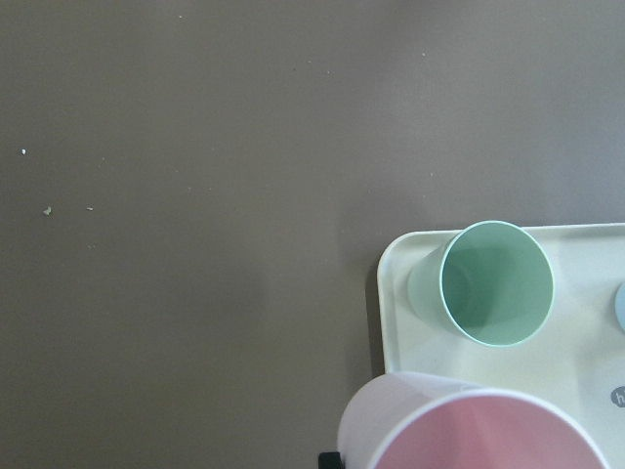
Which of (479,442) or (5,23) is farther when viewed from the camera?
(5,23)

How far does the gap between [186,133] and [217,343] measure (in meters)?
0.16

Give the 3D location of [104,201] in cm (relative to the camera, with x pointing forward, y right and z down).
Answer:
(33.2, -15.3, -2.6)

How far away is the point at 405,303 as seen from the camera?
0.35 m

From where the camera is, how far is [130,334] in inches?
12.58

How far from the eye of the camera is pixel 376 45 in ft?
1.27

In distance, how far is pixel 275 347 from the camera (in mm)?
333

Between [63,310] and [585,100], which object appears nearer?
[63,310]

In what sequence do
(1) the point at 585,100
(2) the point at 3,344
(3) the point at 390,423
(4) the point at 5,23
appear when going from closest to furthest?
(3) the point at 390,423 → (2) the point at 3,344 → (4) the point at 5,23 → (1) the point at 585,100

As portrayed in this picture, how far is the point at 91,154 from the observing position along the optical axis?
1.104 feet

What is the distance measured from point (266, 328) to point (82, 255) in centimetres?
14.1

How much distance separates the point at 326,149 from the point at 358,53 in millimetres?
92

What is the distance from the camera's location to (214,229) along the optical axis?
0.34 m

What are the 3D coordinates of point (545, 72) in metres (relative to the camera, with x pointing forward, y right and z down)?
(0.411, 0.211, -0.149)

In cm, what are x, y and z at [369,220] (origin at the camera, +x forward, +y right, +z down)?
(36.1, 4.5, -1.3)

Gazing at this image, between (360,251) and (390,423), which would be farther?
(360,251)

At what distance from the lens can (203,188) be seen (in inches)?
13.58

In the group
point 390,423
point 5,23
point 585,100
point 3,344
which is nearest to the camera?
point 390,423

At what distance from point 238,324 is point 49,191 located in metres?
0.17

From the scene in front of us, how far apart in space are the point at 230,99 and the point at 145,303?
170 millimetres

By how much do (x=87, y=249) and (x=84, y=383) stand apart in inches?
3.64

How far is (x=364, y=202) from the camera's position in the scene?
0.36 m

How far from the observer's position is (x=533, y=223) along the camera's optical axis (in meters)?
0.38
